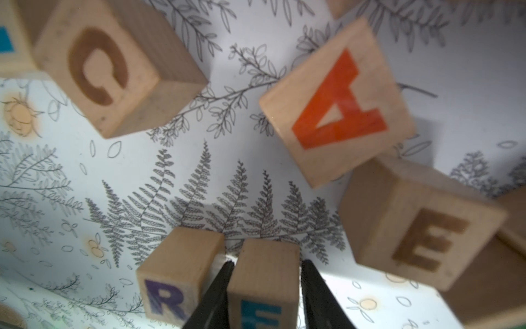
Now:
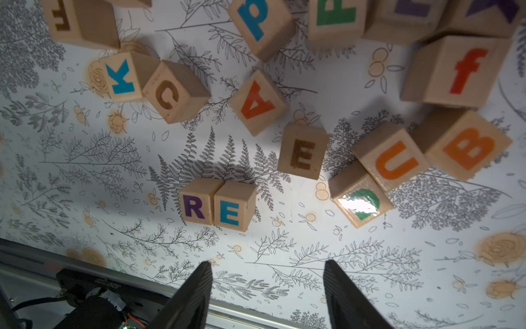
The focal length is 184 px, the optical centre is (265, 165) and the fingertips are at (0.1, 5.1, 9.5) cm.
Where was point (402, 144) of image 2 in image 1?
out of view
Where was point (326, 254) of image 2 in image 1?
out of view
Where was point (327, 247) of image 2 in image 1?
out of view
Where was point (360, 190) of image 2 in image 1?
out of view
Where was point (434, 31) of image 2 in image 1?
out of view
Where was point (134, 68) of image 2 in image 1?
out of view
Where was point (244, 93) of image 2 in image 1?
[310, 83]
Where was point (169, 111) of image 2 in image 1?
[105, 109]
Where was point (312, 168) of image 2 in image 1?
[442, 270]
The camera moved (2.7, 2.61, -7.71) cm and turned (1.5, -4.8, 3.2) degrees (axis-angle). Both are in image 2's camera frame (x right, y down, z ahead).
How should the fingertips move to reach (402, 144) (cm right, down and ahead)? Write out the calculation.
In image 1: out of view, so can't triangulate
Depth by eye: about 11.1 cm
Right of the camera = (x - centre x) * depth / focal length = (402 - 265) * 11.1 / 184 = 8.3 cm
Down from the camera = (y - centre y) * depth / focal length = (144 - 165) * 11.1 / 184 = -1.3 cm
From the fingertips = (right, down, depth) - fingertips = (8.3, -1.3, 11.1) - (0.1, 5.1, 9.5) = (8.2, -6.4, 1.6) cm
Is that point where the fingertips would close? no
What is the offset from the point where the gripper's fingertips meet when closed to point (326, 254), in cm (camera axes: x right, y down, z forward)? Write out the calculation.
In image 1: out of view, so can't triangulate
Depth by eye: about 18.0 cm
Right of the camera: about 6.0 cm
Down from the camera: about 8.0 cm
From the fingertips = (right, down, depth) - fingertips = (6.0, 8.0, 18.0) - (0.1, 5.1, 9.5) = (5.9, 2.9, 8.5) cm
Is that point where the fingertips would close? no
